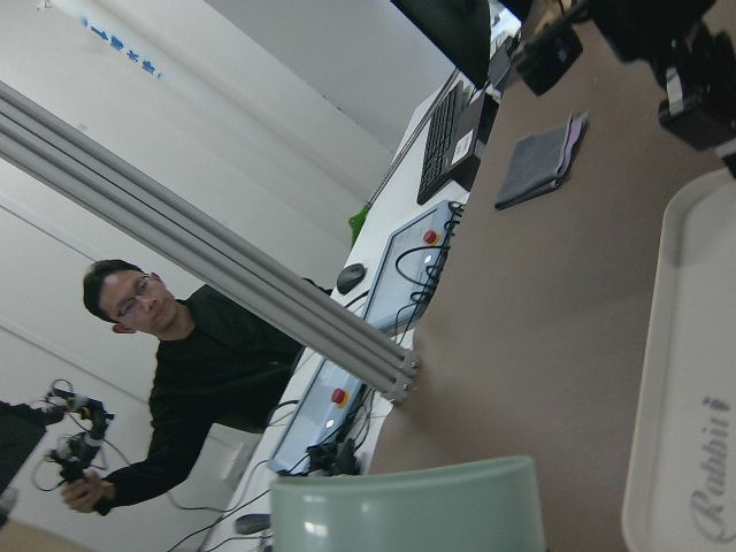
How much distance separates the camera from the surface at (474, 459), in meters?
The camera is separated from the surface at (474, 459) by 0.54 metres.
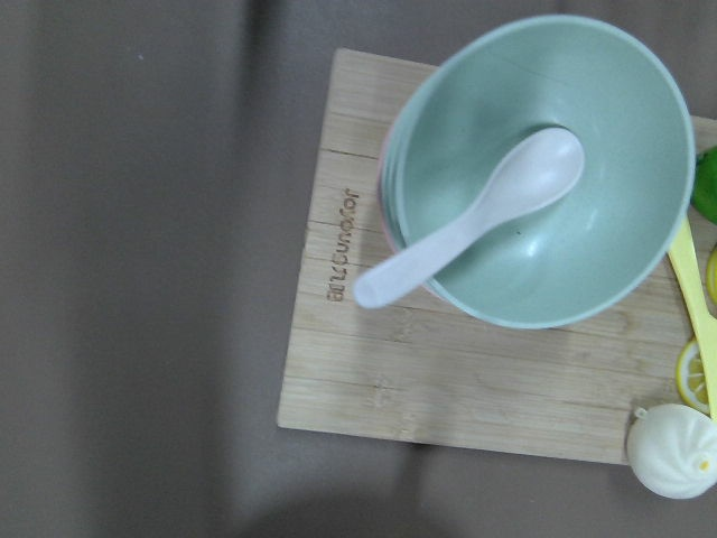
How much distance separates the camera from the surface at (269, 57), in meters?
The camera is separated from the surface at (269, 57) by 0.33 metres.
